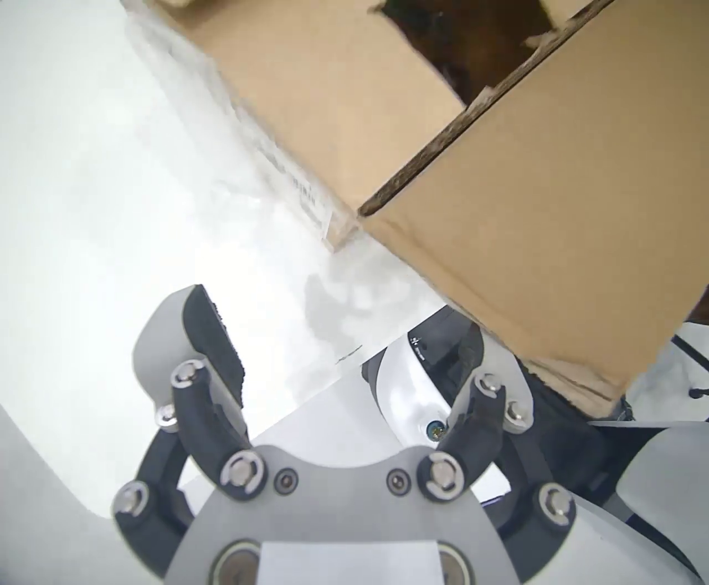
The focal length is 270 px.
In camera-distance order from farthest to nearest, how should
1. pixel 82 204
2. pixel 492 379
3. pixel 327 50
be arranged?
pixel 82 204 → pixel 327 50 → pixel 492 379

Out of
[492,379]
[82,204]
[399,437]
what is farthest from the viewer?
[399,437]

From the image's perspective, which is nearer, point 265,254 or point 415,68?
point 415,68

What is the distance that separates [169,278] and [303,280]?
0.141 meters

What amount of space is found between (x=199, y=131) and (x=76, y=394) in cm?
31.4

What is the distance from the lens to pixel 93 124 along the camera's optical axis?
0.823 feet

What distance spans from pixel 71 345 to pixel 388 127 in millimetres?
369

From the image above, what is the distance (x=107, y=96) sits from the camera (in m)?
0.250

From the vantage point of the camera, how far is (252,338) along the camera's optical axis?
287 mm

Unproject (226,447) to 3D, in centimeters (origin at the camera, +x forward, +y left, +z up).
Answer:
(6.8, 3.1, -4.0)

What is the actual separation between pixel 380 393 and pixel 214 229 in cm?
52.9

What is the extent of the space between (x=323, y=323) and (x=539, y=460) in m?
0.237

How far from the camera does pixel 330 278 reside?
293 millimetres

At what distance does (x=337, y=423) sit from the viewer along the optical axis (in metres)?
0.937

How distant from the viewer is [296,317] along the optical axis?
0.957 ft

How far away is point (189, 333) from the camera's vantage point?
9.0 centimetres

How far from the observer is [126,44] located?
0.248 metres

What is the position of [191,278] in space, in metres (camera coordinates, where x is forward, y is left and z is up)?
(0.275, 0.161, 0.018)

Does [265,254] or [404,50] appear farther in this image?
[265,254]

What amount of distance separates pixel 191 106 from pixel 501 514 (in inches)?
14.95

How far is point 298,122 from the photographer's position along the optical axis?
0.127 meters

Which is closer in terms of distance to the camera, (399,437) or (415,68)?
(415,68)

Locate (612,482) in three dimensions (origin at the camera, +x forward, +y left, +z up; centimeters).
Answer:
(50.5, -57.8, -40.5)
